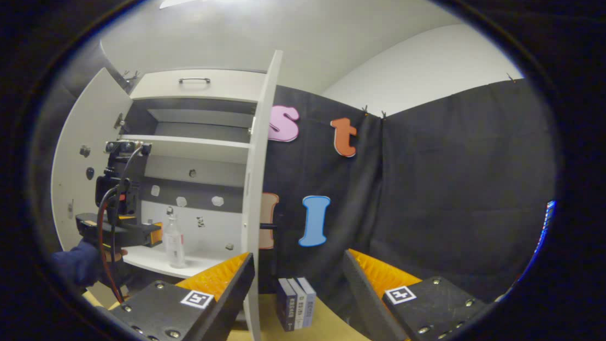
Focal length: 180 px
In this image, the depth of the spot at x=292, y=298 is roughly 436 millimeters.
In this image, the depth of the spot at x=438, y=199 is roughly 651 millimeters.
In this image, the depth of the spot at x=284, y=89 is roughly 1014 millimeters.
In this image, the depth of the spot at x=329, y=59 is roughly 1870 millimeters.
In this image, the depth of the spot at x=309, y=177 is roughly 930 millimeters.
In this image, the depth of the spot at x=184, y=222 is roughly 660 millimeters.
